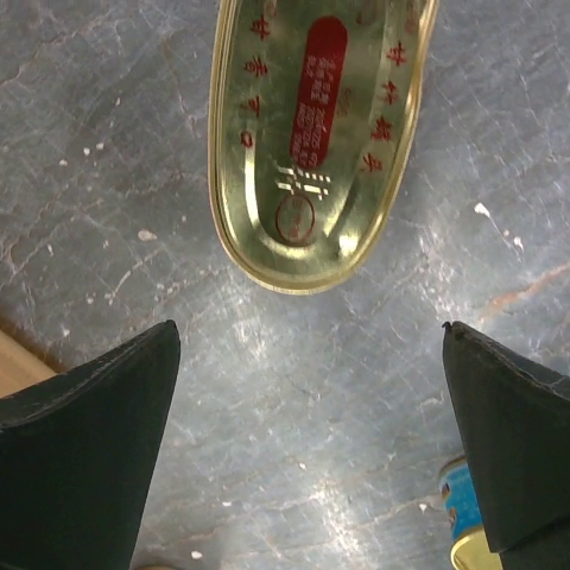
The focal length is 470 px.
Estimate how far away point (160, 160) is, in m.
0.214
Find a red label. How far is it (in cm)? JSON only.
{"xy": [327, 40], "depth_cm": 15.6}
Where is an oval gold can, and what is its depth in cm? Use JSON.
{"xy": [316, 94], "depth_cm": 16.3}
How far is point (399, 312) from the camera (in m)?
0.236
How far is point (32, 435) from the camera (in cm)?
7.3
